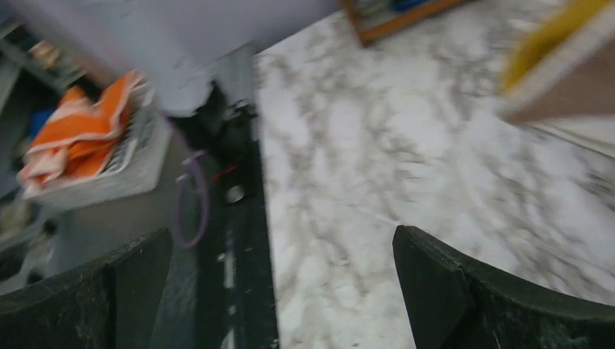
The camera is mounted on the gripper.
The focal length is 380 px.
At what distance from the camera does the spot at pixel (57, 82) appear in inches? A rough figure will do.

89in

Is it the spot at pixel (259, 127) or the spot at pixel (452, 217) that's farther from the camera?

the spot at pixel (259, 127)

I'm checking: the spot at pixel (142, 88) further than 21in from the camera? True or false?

true

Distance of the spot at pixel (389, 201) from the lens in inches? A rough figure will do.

19in

